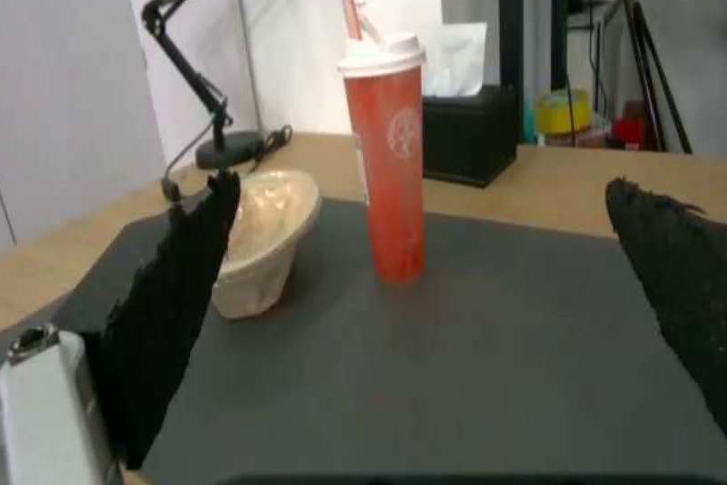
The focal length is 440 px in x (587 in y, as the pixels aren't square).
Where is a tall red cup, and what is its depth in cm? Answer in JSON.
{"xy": [380, 72], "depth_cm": 39.6}
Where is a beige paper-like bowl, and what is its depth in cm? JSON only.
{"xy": [281, 200], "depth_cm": 56.5}
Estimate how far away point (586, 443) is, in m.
0.290
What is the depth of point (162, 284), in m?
0.083
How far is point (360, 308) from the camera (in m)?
0.441
